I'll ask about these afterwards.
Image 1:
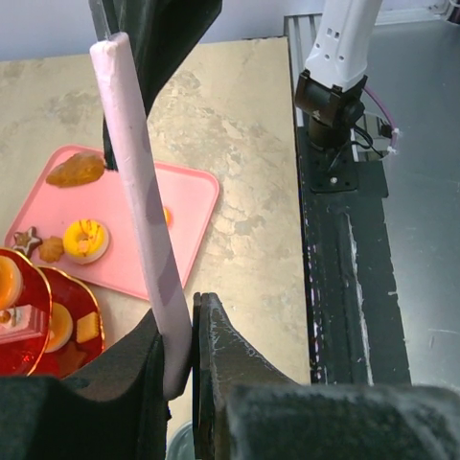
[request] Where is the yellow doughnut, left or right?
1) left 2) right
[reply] 1)
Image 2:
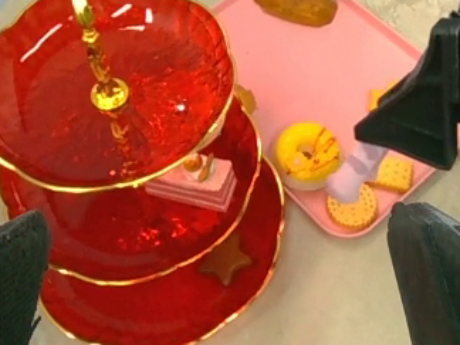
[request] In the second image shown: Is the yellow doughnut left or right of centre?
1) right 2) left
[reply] 1)
